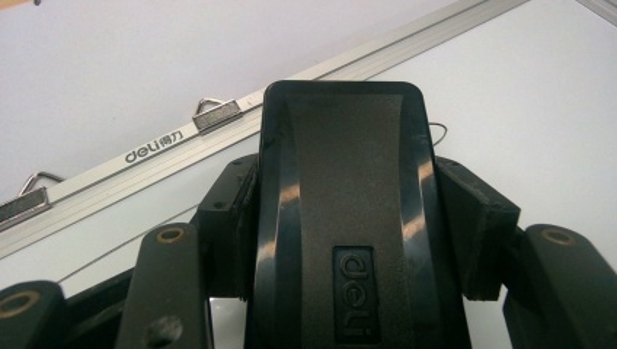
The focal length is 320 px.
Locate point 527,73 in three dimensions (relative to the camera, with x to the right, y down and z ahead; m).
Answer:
(0.098, -0.045, 0.138)

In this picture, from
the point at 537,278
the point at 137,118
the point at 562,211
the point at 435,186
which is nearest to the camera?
the point at 537,278

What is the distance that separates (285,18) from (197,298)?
0.515 feet

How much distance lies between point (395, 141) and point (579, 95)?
0.11 meters

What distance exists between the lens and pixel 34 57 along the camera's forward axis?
0.16 metres

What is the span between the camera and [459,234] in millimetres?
67

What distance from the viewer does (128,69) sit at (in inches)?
5.96

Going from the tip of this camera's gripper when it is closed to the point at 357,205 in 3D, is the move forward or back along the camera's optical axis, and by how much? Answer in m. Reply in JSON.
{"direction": "back", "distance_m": 0.041}

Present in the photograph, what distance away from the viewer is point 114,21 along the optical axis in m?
0.17

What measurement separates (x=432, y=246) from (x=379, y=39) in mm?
110

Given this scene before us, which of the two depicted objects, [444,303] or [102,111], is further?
[102,111]

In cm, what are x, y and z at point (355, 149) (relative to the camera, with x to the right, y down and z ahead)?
(1.2, -0.6, 7.9)

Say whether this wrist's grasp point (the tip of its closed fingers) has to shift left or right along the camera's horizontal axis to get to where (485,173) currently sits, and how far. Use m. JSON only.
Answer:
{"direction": "right", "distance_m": 0.054}

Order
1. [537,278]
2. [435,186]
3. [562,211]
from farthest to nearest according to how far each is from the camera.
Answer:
1. [562,211]
2. [435,186]
3. [537,278]

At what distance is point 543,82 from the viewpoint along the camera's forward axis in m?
0.14

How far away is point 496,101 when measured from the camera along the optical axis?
5.14 inches

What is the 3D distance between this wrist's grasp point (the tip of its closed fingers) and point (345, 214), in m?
0.04

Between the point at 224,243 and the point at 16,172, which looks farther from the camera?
the point at 16,172

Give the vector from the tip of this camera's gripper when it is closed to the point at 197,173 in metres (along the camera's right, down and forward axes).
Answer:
(-0.050, -0.007, 0.001)

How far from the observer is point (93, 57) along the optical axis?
0.15m

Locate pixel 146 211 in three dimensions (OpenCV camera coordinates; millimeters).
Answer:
(-55, 13, 107)

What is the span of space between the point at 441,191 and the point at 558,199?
0.07 metres

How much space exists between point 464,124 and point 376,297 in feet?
0.30

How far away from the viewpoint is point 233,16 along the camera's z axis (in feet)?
0.55

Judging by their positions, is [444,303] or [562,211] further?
[562,211]

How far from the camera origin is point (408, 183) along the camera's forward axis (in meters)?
0.07
